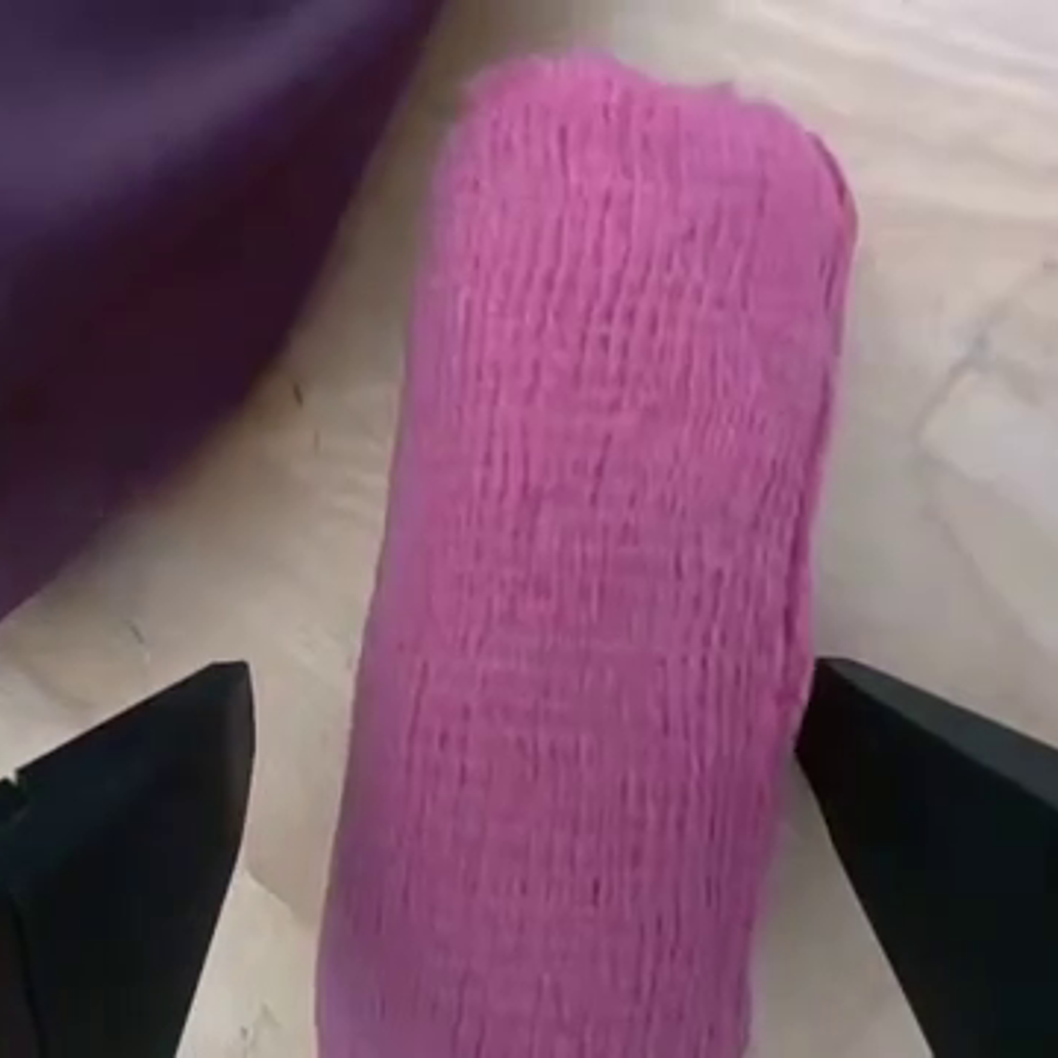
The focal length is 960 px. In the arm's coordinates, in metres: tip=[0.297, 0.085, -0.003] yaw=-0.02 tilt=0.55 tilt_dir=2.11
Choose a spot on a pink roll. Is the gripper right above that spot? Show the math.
Pink roll: at (595, 501)
Spot straight below the gripper: (528, 698)
Offset right in the picture ≈ 0.011 m
Offset up in the picture ≈ 0.019 m
Picture right, in the arm's axes = (cos(yaw), sin(yaw)) = (cos(-0.02), sin(-0.02)) = (1.000, -0.020)
Picture up, in the arm's axes = (-sin(yaw), cos(yaw)) = (0.020, 1.000)
Move = offset right * picture right + offset up * picture up = 0.011 * (1.000, -0.020) + 0.019 * (0.020, 1.000) = (0.011, 0.019) m
New position = tip + move = (0.297, 0.085) + (0.011, 0.019) = (0.308, 0.104) m
Length of the move = sqrt(0.011^2 + 0.019^2) = 0.022 m
Lined up (within 0.02 m)? 0.022 >= 0.02, so no
